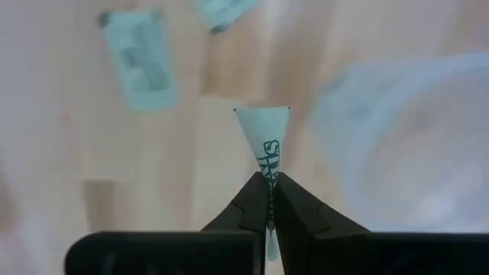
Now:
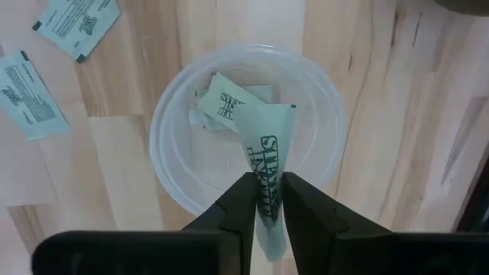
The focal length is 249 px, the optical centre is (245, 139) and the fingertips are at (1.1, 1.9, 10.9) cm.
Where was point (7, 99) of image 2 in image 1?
[123, 59]
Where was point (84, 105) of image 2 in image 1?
[200, 81]
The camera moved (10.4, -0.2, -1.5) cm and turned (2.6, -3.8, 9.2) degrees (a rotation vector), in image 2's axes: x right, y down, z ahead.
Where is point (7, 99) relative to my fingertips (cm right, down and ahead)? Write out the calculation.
In image 1: (123, 59)
Lens distortion: small
Corrected for the turn = (123, 59) rotated by (-2.6, 3.8, -9.2) degrees = (134, 92)
Parallax in x = 134 - 7 = 127 px
Pixels from centre = 134 - 245 = -111 px
Depth = (focal length * move right - pixels from centre * move ahead) / parallax = (249 * 10.4 - (-111) * (-1.5)) / 127 = (2589.6 - 166.5) / 127 = 2423.1 / 127 = 19.1 cm
Right of the camera ≈ -18.5 cm
Down from the camera ≈ -3.2 cm
From the fingertips = (right, down, depth) - fingertips = (-18.5, -3.2, 19.1) - (1.1, 1.9, 10.9) = (-19.6, -5.1, 8.2) cm
Would the fingertips close on that exact spot? no
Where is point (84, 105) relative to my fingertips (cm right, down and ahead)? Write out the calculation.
In image 1: (200, 81)
Lens distortion: small
Corrected for the turn = (200, 81) rotated by (-2.6, 3.8, -9.2) degrees = (210, 100)
Parallax in x = 210 - 84 = 126 px
Pixels from centre = 210 - 245 = -35 px
Depth = (focal length * move right - pixels from centre * move ahead) / parallax = (249 * 10.4 - (-35) * (-1.5)) / 126 = (2589.6 - 52.5) / 126 = 2537.1 / 126 = 20.1 cm
Right of the camera = (x - centre x) * depth / focal length = (84 - 245) * 20.1 / 249 = -13.0 cm
Down from the camera = (y - centre y) * depth / focal length = (105 - 139) * 20.1 / 249 = -2.7 cm
From the fingertips = (right, down, depth) - fingertips = (-13.0, -2.7, 20.1) - (1.1, 1.9, 10.9) = (-14.1, -4.6, 9.2) cm
Would the fingertips close on that exact spot? no
